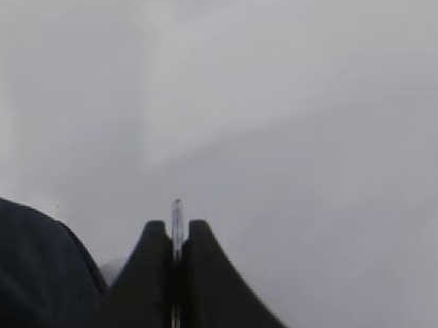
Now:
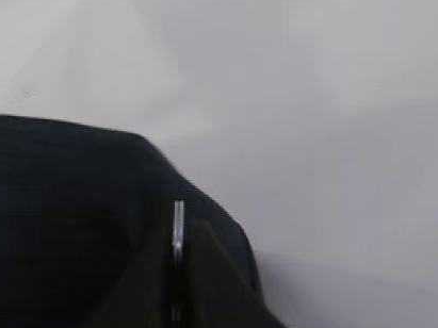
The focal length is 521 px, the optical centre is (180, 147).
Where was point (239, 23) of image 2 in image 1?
out of view
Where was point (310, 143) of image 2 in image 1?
[232, 105]
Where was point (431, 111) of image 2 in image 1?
[349, 58]
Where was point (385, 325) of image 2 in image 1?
[321, 283]
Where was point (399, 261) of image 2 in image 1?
[329, 215]
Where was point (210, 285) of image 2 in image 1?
on the gripper
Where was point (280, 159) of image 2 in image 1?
[203, 125]
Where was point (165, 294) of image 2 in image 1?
on the gripper
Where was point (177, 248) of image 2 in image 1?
on the gripper
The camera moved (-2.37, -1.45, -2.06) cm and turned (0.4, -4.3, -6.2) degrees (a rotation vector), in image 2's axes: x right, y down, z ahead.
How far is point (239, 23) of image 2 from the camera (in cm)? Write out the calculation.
In image 1: out of view, so can't triangulate
Estimated depth ~ 37.6 cm
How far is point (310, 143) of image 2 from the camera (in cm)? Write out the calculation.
In image 1: (232, 105)
Lens distortion: small
Corrected for the turn = (232, 105) rotated by (-0.4, 4.3, 6.2) degrees = (276, 116)
Shift in x = 276 - 310 = -34 px
Pixels from centre = 276 - 180 = 96 px
Depth = (focal length * move right - pixels from centre * move ahead) / shift = (521 * (-2.37) - 96 * (-2.06)) / (-34) = (-1234.77 - (-197.76)) / (-34) = -1037.01 / (-34) = 30.5 cm
